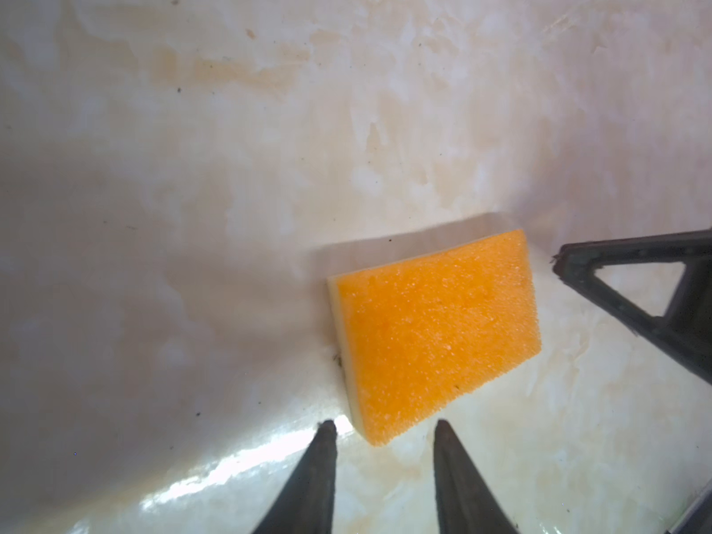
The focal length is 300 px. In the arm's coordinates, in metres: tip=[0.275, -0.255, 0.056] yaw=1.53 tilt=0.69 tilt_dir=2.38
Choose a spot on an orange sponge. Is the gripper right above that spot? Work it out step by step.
Orange sponge: at (437, 316)
Spot straight below the gripper: (329, 389)
Error right in the picture ≈ 0.045 m
Error up in the picture ≈ 0.031 m
Picture right, in the arm's axes = (cos(yaw), sin(yaw)) = (cos(1.53), sin(1.53)) = (0.041, 0.999)
Picture up, in the arm's axes = (-sin(yaw), cos(yaw)) = (-0.999, 0.041)
Move = error right × picture right + error up × picture up = 0.045 × (0.041, 0.999) + 0.031 × (-0.999, 0.041) = (-0.029, 0.046) m
Target = tip + move = (0.275, -0.255) + (-0.029, 0.046) = (0.246, -0.209) m
Length of the move = √((-0.029)² + 0.046²) = 0.054 m
Lined up (within 0.02 m)? 0.054 ≥ 0.02, so no
